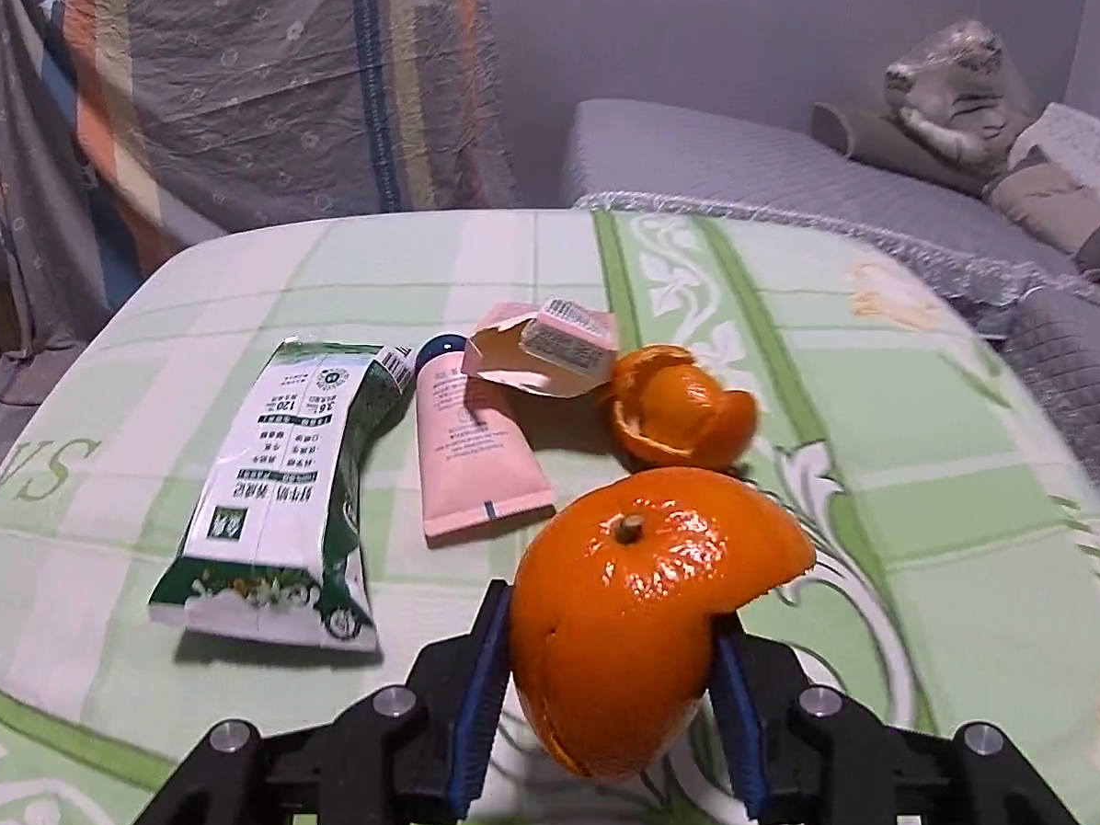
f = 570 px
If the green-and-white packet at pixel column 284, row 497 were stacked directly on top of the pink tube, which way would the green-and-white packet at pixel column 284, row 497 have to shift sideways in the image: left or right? right
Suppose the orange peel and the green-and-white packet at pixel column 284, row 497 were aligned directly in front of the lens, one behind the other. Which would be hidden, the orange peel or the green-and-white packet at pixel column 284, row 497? the green-and-white packet
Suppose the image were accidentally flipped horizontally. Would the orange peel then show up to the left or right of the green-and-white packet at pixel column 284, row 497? left
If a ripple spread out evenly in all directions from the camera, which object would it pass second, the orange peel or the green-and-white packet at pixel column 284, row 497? the green-and-white packet
